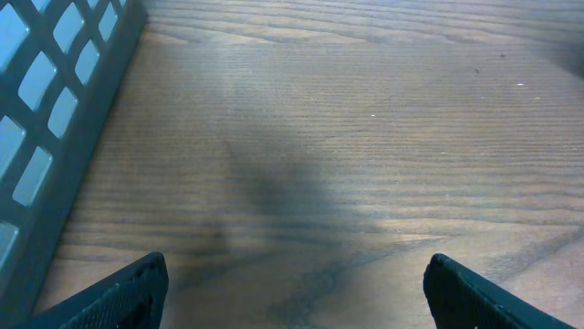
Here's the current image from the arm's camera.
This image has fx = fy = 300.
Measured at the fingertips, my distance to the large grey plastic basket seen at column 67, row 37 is sixteen centimetres.
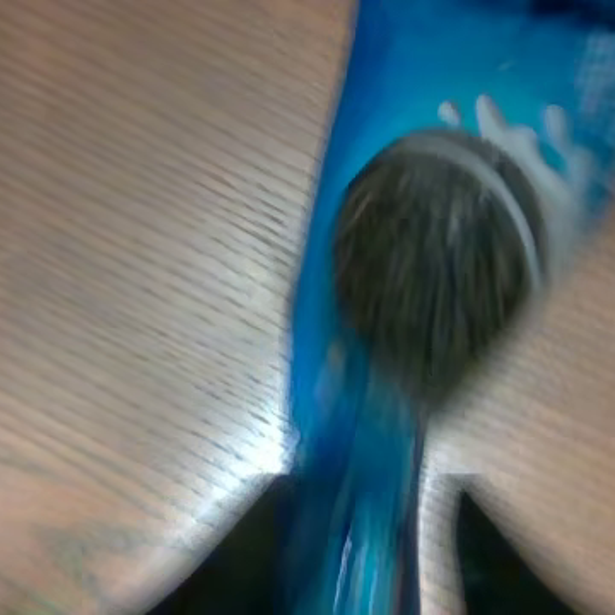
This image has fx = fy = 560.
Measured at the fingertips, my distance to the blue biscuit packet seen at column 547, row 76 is nine centimetres.
